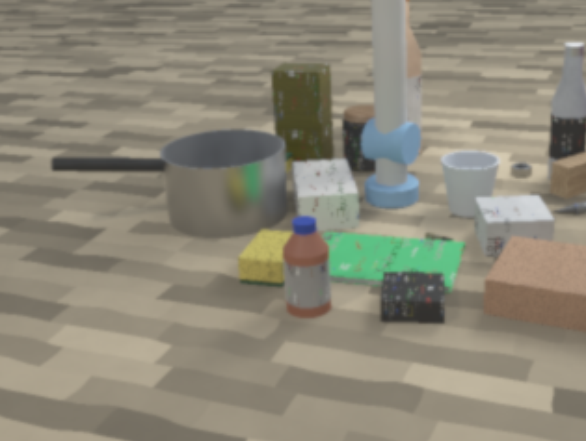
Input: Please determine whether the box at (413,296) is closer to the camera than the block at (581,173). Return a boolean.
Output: true
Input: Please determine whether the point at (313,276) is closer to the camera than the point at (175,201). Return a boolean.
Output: true
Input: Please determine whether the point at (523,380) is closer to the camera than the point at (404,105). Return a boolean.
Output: true
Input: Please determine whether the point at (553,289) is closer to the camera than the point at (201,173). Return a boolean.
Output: true
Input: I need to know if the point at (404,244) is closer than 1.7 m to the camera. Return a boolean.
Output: true
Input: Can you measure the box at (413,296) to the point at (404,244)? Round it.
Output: ~0.2 m
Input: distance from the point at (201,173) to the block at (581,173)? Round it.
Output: ~0.6 m
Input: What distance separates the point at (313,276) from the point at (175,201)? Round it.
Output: ~0.4 m
